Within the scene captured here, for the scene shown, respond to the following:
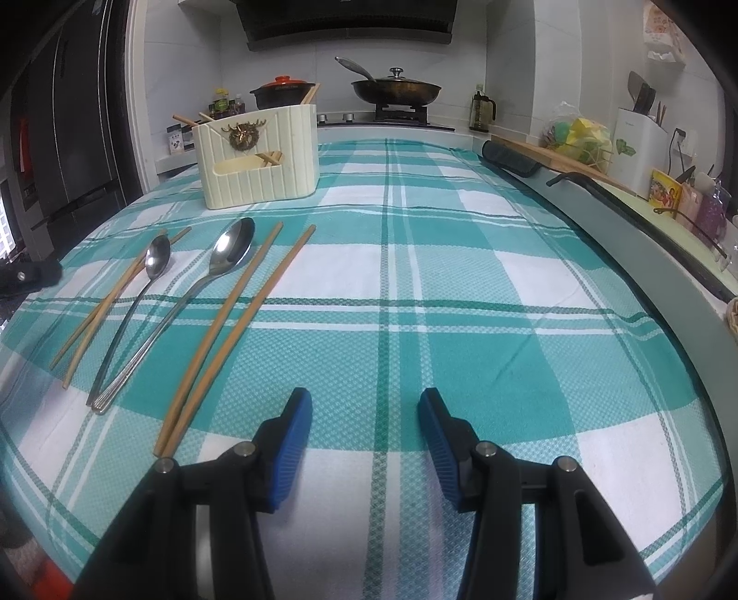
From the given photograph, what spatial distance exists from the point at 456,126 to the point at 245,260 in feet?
4.308

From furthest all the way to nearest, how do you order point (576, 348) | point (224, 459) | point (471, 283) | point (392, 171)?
point (392, 171) > point (471, 283) > point (576, 348) > point (224, 459)

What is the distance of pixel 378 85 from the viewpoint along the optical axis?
26.96 inches

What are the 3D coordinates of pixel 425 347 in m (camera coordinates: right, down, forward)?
(0.033, 0.015, 0.151)

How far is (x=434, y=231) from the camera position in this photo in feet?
0.845

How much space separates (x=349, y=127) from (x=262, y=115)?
0.492m

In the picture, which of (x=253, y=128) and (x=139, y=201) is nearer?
(x=253, y=128)

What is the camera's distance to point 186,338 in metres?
0.155

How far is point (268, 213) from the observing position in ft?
0.992

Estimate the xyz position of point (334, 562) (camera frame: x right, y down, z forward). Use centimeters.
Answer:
(-1.0, 8.5, 7.2)

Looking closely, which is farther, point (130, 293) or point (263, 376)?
point (130, 293)

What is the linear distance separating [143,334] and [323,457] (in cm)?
15.6

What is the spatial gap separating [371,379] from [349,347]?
0.078 ft

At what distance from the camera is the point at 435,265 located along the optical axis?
0.691 ft

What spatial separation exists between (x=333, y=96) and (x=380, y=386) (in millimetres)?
1376

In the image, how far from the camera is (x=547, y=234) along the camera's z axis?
271 mm

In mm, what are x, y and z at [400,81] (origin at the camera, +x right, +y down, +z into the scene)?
(117, -759, 663)

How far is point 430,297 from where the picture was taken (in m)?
0.183

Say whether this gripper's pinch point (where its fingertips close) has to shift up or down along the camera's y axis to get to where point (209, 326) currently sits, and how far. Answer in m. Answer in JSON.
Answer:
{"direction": "up", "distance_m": 0.032}

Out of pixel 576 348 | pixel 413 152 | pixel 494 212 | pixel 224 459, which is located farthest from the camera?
pixel 413 152

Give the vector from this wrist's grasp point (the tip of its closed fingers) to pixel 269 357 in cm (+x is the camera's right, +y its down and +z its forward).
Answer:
(-5.2, -1.6, 1.6)

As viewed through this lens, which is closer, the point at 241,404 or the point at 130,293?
the point at 241,404

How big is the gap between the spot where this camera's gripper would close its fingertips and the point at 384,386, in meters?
0.010

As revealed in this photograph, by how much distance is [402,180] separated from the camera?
39.6 centimetres

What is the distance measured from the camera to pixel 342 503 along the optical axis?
0.297ft

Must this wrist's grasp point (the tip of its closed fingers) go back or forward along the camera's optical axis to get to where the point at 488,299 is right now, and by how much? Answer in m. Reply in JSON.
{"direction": "forward", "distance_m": 0.052}

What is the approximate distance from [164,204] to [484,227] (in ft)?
1.707
